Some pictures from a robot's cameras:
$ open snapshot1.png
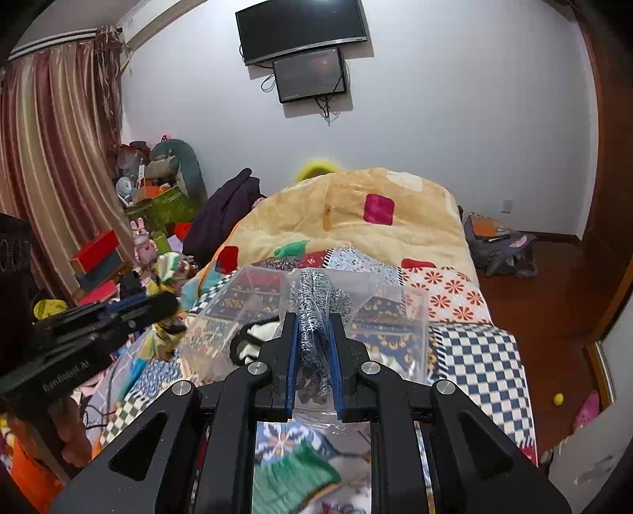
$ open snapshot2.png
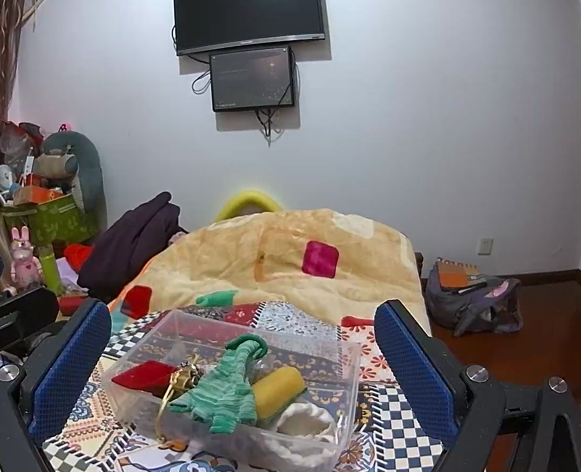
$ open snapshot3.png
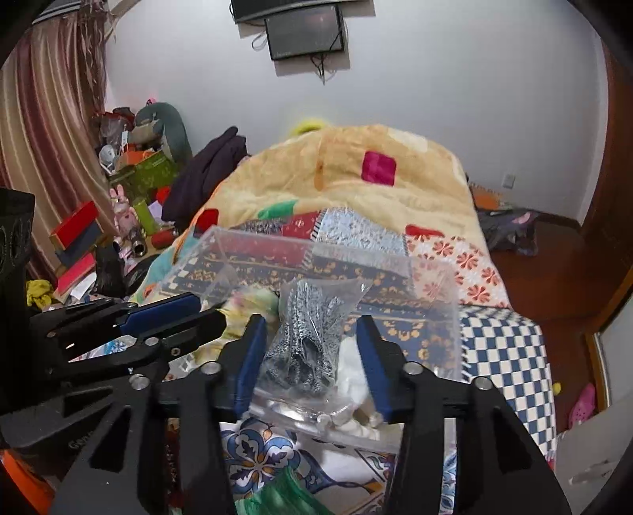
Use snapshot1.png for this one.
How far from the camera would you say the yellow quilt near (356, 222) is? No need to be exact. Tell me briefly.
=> 660 millimeters.
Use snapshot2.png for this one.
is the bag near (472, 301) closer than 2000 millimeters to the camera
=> yes
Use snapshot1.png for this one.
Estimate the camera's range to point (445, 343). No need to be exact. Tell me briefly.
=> Looks like 281 millimeters.
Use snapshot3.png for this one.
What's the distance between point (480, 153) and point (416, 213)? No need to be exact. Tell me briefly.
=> approx 1136 millimeters
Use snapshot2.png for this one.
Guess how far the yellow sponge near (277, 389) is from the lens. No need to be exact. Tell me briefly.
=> Roughly 279 millimeters from the viewpoint.
